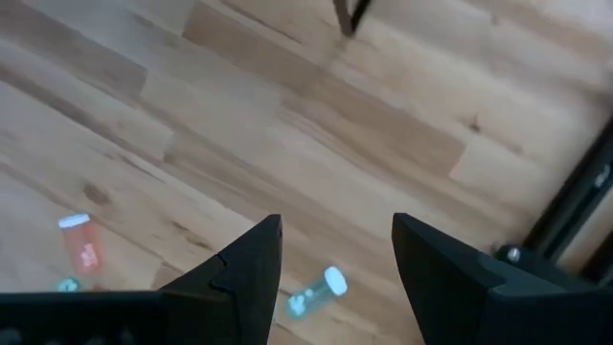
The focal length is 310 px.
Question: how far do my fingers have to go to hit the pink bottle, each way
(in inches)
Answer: left by 11.0, down by 4.9, forward by 8.3

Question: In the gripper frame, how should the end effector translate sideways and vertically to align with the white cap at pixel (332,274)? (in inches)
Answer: right by 0.3, down by 5.9

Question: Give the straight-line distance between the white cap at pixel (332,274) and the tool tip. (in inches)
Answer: 8.7

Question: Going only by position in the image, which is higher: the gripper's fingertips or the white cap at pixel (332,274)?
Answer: the gripper's fingertips

